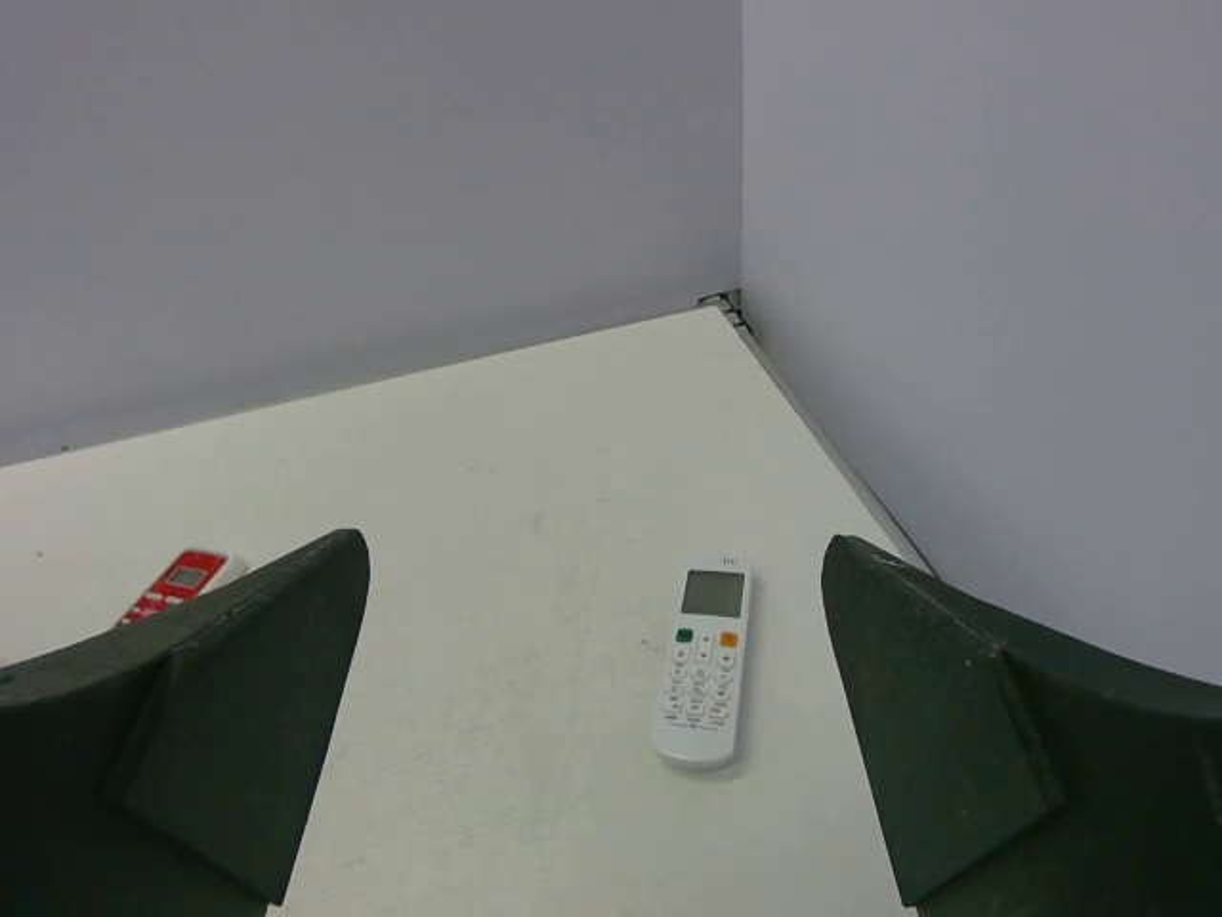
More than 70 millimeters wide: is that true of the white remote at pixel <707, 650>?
No
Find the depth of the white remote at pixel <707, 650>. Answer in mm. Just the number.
435
